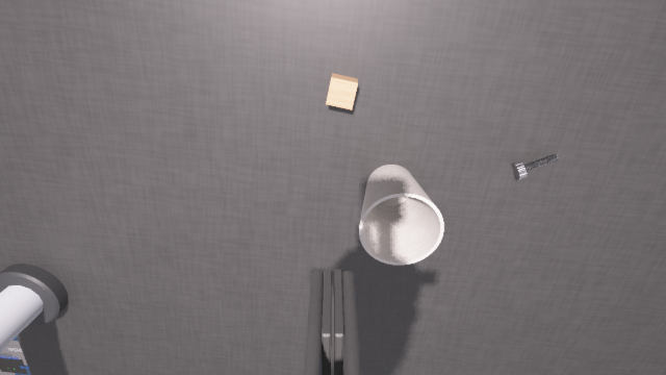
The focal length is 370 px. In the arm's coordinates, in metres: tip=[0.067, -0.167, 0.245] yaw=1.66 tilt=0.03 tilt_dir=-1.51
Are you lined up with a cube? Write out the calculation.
Cube: pixel (341, 91)
Where the gripper would land: (342, 101)
Offset right in the picture ≈ -0.001 m
Offset up in the picture ≈ 0.016 m
Picture right, in the arm's axes = (cos(yaw), sin(yaw)) = (cos(1.66), sin(1.66)) = (-0.089, 0.996)
Picture up, in the arm's axes = (-sin(yaw), cos(yaw)) = (-0.996, -0.089)
Move = offset right × picture right + offset up × picture up = -0.001 × (-0.089, 0.996) + 0.016 × (-0.996, -0.089) = (-0.016, -0.002) m
Goal = tip + move = (0.067, -0.167) + (-0.016, -0.002) = (0.051, -0.169) m
Distance to move = √((-0.016)² + (-0.002)²) = 0.016 m
Lined up (within 0.02 m)? 0.016 < 0.02, so yes
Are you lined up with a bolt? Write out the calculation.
Bolt: pixel (531, 166)
Where the gripper would land: (342, 101)
Offset right in the picture ≈ 0.198 m
Offset up in the picture ≈ -0.063 m
Picture right, in the arm's axes = (cos(yaw), sin(yaw)) = (cos(1.66), sin(1.66)) = (-0.089, 0.996)
Picture up, in the arm's axes = (-sin(yaw), cos(yaw)) = (-0.996, -0.089)
Move = offset right × picture right + offset up × picture up = 0.198 × (-0.089, 0.996) + (-0.063) × (-0.996, -0.089) = (0.045, 0.203) m
Goal = tip + move = (0.067, -0.167) + (0.045, 0.203) = (0.112, 0.036) m
Distance to move = √(0.045² + 0.203²) = 0.208 m
Lined up (within 0.02 m)? 0.208 ≥ 0.02, so no
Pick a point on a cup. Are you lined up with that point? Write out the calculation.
Cup: pixel (399, 218)
Where the gripper would land: (342, 101)
Offset right in the picture ≈ 0.063 m
Offset up in the picture ≈ -0.120 m
Picture right, in the arm's axes = (cos(yaw), sin(yaw)) = (cos(1.66), sin(1.66)) = (-0.089, 0.996)
Picture up, in the arm's axes = (-sin(yaw), cos(yaw)) = (-0.996, -0.089)
Move = offset right × picture right + offset up × picture up = 0.063 × (-0.089, 0.996) + (-0.120) × (-0.996, -0.089) = (0.114, 0.073) m
Goal = tip + move = (0.067, -0.167) + (0.114, 0.073) = (0.181, -0.094) m
Distance to move = √(0.114² + 0.073²) = 0.135 m
Lined up (within 0.02 m)? 0.135 ≥ 0.02, so no
